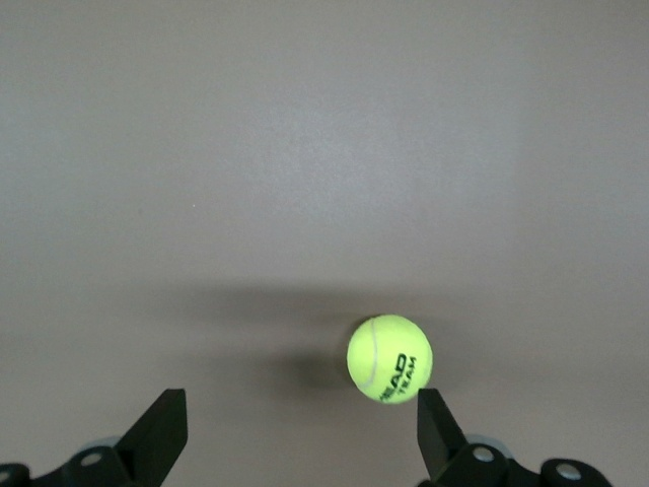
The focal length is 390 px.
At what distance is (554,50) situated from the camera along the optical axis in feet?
1.067

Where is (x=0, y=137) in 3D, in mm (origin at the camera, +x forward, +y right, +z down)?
(332, -278, -94)

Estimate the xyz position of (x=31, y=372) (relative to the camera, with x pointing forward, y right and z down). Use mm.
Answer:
(340, -258, 109)

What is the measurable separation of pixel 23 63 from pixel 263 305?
287mm

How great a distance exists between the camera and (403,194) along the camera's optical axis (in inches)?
13.08

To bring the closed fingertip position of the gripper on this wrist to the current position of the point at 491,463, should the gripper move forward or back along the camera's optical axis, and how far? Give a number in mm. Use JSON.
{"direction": "back", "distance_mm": 65}

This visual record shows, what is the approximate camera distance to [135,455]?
0.114 m

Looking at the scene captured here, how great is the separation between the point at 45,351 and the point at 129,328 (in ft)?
0.253

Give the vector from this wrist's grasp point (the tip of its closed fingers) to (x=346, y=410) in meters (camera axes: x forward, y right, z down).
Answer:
(0.176, 0.026, 0.079)

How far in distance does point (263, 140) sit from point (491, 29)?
21.2cm

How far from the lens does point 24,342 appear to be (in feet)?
1.114

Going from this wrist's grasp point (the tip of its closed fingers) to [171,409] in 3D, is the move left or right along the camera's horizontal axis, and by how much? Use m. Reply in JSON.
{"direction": "left", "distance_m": 0.044}

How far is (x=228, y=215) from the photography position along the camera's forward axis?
334 mm

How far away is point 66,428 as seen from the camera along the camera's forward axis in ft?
1.122

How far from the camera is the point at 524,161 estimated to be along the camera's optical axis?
33.0cm

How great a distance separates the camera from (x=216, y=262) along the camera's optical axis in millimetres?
336

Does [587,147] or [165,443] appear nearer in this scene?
[165,443]

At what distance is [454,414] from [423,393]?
0.746ft

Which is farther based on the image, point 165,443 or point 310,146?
point 310,146

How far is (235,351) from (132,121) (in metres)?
0.215

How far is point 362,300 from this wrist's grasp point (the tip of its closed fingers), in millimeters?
177

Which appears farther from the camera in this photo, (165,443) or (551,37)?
(551,37)

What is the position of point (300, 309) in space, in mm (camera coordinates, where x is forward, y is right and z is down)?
(337, -23, 53)

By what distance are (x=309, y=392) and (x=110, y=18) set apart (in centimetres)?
35.9

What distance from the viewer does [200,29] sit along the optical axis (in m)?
0.326
